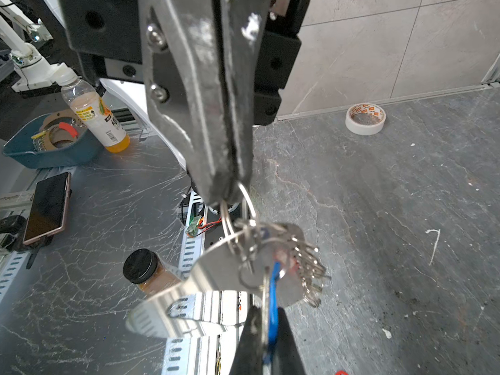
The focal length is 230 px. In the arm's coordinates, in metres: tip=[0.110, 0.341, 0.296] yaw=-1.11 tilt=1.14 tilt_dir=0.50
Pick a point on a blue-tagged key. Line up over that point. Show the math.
Blue-tagged key: pixel (273, 314)
Where the gripper would land: (265, 317)
Error right in the image ≈ 0.004 m
Error up in the image ≈ -0.002 m
Image right, in the arm's axes = (cos(yaw), sin(yaw)) = (cos(-1.11), sin(-1.11)) = (0.445, -0.896)
Image up, in the arm's axes = (-sin(yaw), cos(yaw)) = (0.896, 0.445)
Move = error right × image right + error up × image up = 0.004 × (0.445, -0.896) + (-0.002) × (0.896, 0.445) = (0.000, -0.004) m
Target = tip + move = (0.110, 0.341) + (0.000, -0.004) = (0.110, 0.337) m
Distance to move = √(0.000² + (-0.004)²) = 0.004 m
Lined up to begin with (within 0.02 m)? 0.004 < 0.02, so yes
